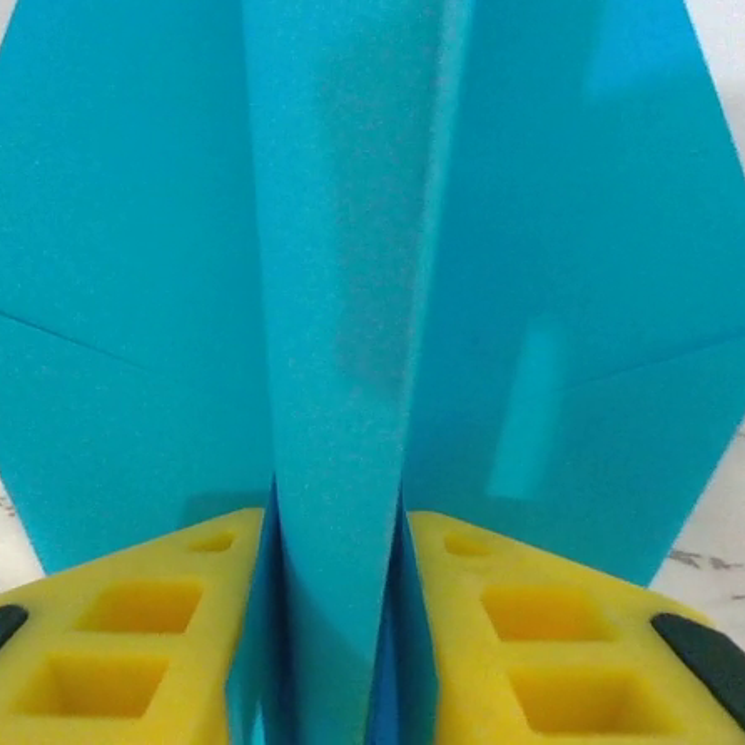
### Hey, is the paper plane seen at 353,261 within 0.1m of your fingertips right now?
Yes

